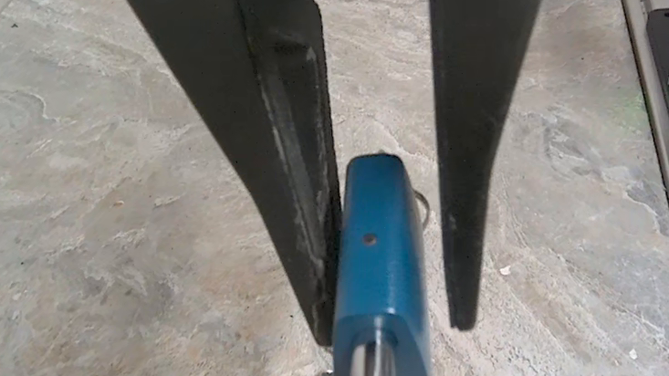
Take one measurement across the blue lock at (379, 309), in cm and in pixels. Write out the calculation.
Real size ≈ 1.6 cm
Endpoints: (336, 312), (426, 306)
Apparent size = √((426 - 336)² + (312 - 306)²) = 90 px
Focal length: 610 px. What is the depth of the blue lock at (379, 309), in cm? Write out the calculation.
Depth = focal length × real size / apparent size = 610 × 1.6 / 90 = 10.8 cm
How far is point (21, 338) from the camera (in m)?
0.423
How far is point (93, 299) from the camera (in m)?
0.434
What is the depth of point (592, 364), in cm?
33.7
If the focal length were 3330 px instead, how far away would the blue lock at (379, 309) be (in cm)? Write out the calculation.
Depth = focal length × real size / apparent size = 3330 × 1.6 / 90 = 59.2 cm
